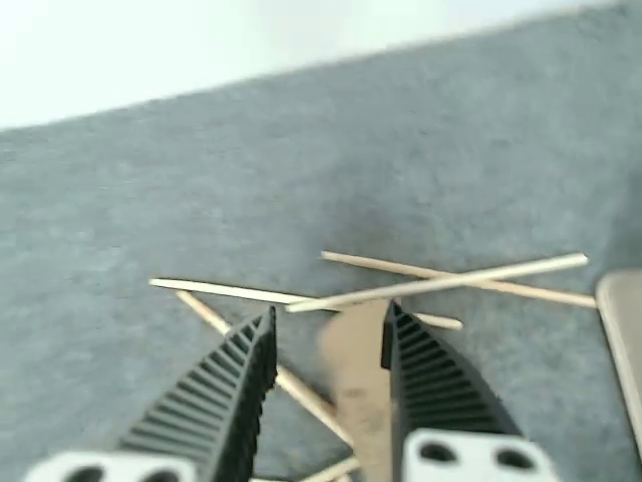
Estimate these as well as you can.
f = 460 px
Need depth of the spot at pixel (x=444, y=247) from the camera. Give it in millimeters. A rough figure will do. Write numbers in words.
two hundred eighty-three millimetres
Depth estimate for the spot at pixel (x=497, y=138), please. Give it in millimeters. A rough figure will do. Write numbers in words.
two hundred ninety-two millimetres
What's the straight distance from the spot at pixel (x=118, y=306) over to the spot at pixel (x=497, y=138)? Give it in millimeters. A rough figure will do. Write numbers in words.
two hundred fifty-six millimetres
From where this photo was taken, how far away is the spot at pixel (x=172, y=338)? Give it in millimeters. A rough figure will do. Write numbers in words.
two hundred sixty-nine millimetres
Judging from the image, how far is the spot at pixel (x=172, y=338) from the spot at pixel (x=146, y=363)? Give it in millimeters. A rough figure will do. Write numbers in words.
nineteen millimetres
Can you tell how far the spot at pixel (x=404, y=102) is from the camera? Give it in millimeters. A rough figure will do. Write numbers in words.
two hundred ninety-one millimetres
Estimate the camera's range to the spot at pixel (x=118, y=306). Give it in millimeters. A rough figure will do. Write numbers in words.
two hundred seventy-two millimetres
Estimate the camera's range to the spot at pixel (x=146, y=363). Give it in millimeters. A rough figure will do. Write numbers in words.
two hundred sixty-six millimetres
